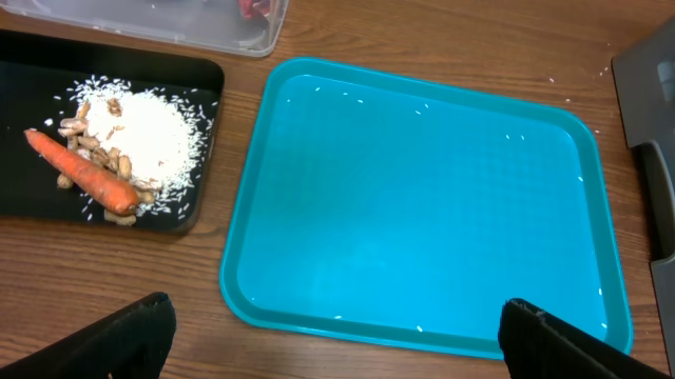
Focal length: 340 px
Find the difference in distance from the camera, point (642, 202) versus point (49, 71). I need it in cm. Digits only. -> 5.9
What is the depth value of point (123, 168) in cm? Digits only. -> 32.5
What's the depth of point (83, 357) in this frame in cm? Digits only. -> 6.2
